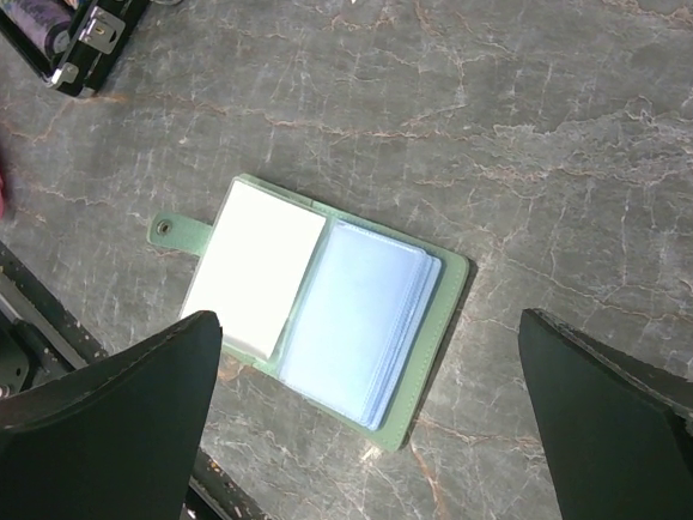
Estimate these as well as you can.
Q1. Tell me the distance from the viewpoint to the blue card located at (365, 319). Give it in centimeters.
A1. roughly 26.8 cm

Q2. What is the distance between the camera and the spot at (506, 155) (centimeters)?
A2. roughly 25.1 cm

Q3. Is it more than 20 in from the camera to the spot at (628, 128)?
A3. no

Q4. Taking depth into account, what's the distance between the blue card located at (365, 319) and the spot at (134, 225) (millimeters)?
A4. roughly 210 mm

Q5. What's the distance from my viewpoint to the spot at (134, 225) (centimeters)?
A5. roughly 38.6 cm

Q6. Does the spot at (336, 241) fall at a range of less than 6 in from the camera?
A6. no

